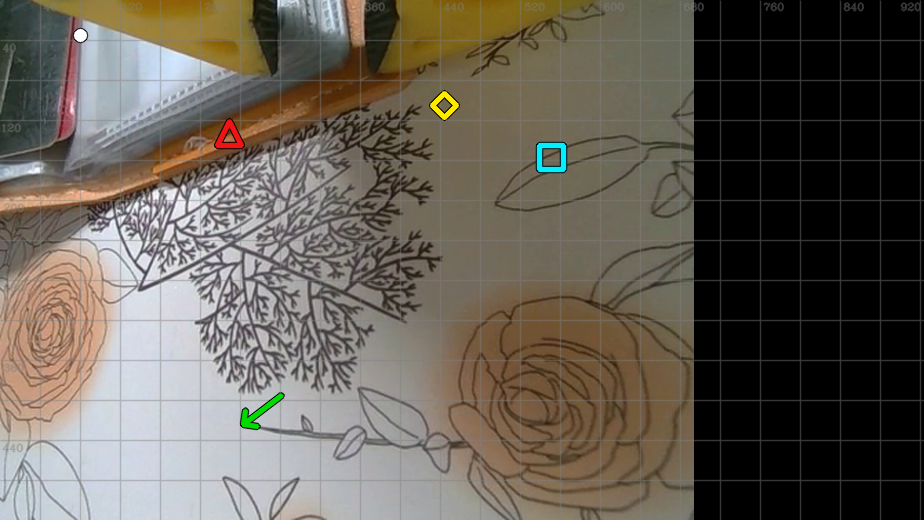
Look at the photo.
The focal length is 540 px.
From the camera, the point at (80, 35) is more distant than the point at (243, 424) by 3 cm.
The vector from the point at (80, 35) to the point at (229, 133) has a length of 5 cm.
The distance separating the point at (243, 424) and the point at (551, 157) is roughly 6 cm.
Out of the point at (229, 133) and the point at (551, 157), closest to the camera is the point at (551, 157).
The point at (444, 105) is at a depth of 9 cm.
